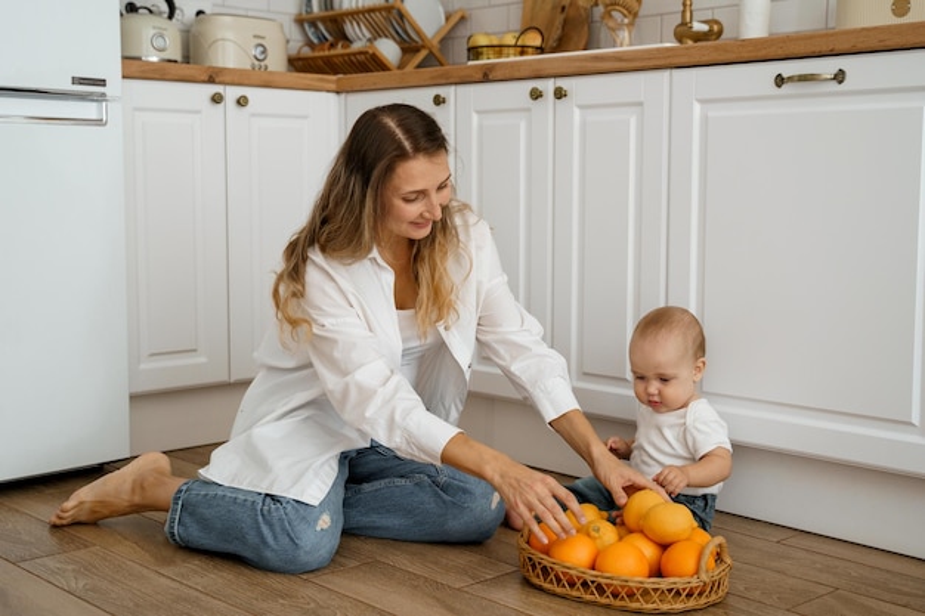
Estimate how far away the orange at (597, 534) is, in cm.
214.5
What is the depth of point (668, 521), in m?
2.104
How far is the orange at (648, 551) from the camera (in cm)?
212.5
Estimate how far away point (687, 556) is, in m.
2.080
